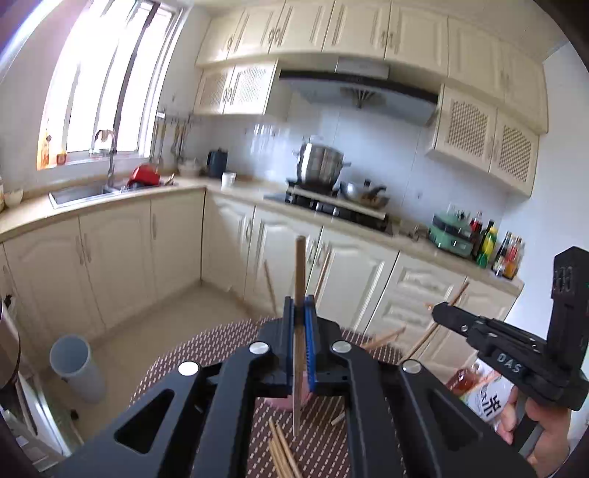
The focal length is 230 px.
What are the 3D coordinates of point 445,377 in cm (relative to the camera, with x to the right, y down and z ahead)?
(100.3, 87.7, 108.2)

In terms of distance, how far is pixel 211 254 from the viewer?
59.09 inches

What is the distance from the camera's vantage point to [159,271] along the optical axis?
1.195 metres

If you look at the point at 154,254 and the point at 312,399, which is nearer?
the point at 312,399

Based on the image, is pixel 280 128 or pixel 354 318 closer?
pixel 354 318

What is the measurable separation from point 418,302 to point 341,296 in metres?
0.426

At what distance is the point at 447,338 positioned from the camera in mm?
1024

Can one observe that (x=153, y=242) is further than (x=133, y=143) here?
No

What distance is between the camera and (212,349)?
376mm

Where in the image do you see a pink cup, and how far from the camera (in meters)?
[280,402], 0.285 meters

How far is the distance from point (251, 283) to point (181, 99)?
158.0 cm

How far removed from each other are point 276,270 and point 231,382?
1.274m

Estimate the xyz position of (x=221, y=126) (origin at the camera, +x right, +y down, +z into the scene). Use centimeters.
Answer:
(-70.1, -112.7, 182.1)

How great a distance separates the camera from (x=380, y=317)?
1.143m

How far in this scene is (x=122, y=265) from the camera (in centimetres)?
92.5

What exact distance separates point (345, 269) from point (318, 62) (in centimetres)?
132.1

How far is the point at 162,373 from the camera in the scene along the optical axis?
28.7cm

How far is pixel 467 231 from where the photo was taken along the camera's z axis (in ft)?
3.084
